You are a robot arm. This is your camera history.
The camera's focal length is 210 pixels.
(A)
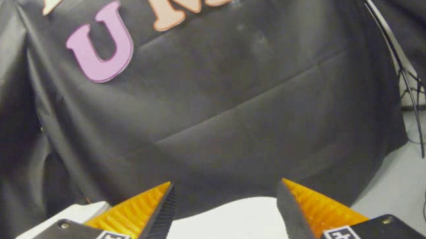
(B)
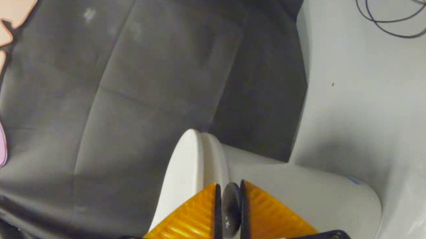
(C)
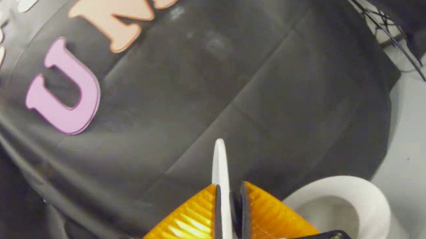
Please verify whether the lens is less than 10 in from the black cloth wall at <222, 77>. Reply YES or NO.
NO
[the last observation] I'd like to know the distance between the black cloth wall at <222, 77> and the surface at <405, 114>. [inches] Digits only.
32
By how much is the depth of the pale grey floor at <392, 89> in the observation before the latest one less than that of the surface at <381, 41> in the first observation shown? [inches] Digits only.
13
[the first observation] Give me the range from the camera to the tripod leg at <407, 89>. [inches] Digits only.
29
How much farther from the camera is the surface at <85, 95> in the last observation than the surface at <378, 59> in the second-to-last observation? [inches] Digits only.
9
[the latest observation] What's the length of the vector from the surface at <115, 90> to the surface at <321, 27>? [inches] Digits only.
30
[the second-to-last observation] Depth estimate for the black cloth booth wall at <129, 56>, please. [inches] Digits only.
22
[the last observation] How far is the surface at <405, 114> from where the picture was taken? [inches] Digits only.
25
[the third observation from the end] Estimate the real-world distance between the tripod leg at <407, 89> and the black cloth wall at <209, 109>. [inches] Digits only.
40
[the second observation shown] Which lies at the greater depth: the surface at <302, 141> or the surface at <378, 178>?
surface at <302, 141>
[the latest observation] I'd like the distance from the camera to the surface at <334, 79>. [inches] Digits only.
26
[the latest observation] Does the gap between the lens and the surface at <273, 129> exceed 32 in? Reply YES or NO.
NO
